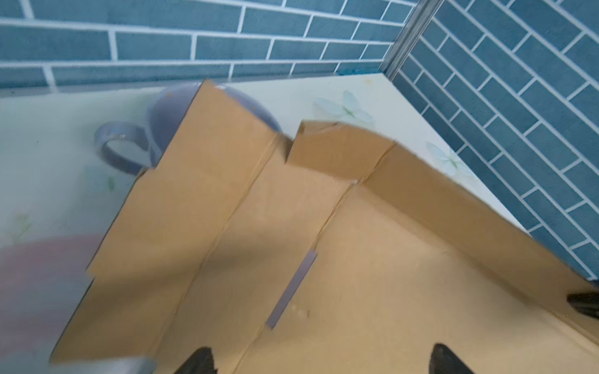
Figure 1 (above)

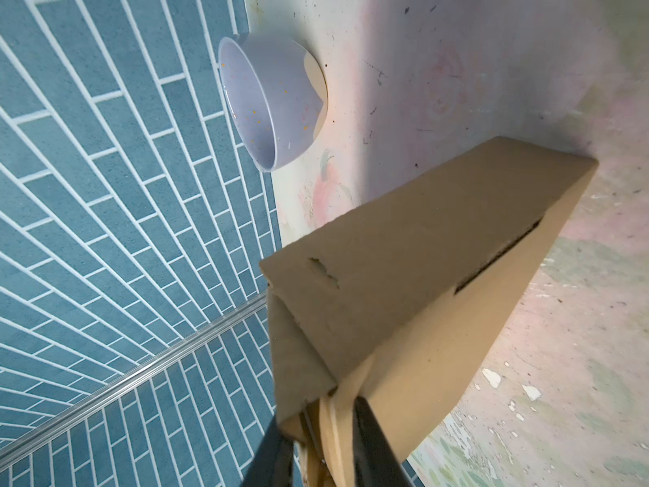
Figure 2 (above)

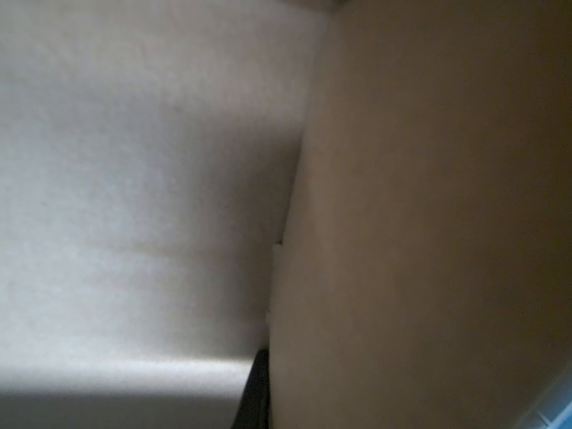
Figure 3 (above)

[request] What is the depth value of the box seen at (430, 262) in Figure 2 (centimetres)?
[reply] 9.7
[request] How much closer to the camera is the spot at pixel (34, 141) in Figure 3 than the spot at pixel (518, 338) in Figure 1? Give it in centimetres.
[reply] 11.5
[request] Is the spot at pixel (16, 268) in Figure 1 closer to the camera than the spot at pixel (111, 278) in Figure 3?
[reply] no
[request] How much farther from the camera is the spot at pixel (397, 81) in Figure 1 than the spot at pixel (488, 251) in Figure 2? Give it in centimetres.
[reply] 59.5
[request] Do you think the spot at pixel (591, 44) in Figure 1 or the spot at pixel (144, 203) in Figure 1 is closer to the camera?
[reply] spot at pixel (144, 203) in Figure 1
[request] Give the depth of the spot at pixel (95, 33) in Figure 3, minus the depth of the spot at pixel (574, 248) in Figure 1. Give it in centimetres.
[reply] -44.8
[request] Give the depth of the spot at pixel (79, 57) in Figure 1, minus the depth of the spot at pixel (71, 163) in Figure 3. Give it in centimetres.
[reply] 26.1
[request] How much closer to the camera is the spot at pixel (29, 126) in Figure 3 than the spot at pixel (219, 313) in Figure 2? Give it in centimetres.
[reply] 77.7
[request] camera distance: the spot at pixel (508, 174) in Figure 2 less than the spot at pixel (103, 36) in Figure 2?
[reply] yes
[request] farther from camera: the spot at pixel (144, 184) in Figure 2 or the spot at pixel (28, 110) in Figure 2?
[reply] spot at pixel (144, 184) in Figure 2
